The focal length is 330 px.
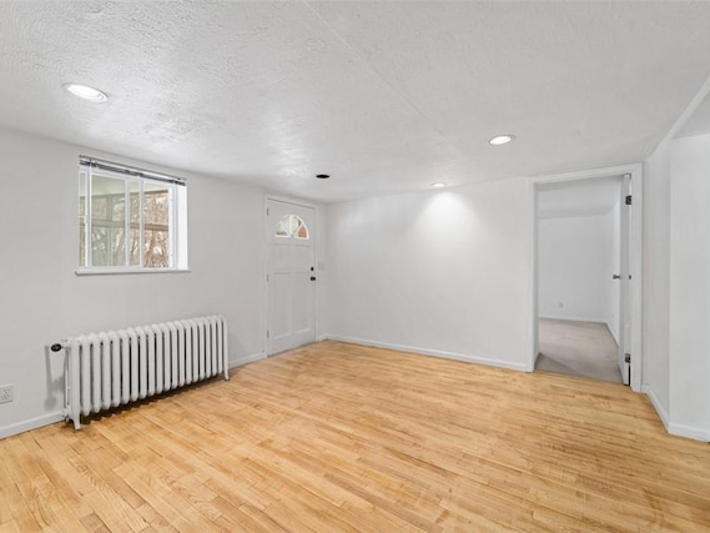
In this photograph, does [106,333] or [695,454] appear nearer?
[695,454]

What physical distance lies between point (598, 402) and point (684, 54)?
2.61m

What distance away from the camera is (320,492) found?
1.73m

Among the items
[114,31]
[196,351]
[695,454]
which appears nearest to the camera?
[114,31]

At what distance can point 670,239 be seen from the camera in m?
2.36

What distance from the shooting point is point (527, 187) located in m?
3.66

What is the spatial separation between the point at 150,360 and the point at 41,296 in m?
0.92

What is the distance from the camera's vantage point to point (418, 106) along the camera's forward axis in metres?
2.01

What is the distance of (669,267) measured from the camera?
2.38 metres

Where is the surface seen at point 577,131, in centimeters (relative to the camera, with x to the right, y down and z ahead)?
(163, -99, 241)

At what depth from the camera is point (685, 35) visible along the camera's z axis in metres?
1.37

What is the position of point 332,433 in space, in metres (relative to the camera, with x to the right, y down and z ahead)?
(-0.16, 1.20, 2.33)

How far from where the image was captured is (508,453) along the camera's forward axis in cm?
208

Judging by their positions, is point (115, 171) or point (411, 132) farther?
point (115, 171)

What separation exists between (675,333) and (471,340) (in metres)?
1.96

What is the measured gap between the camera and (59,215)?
8.33 feet

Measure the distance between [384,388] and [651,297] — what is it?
2501 mm

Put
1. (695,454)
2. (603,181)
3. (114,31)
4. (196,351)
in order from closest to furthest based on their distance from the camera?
(114,31), (695,454), (196,351), (603,181)

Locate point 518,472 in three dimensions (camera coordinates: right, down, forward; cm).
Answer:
(94, 119, 189)

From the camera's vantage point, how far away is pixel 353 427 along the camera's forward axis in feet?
7.95

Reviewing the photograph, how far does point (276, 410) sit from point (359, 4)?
8.96ft

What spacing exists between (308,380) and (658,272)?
326cm
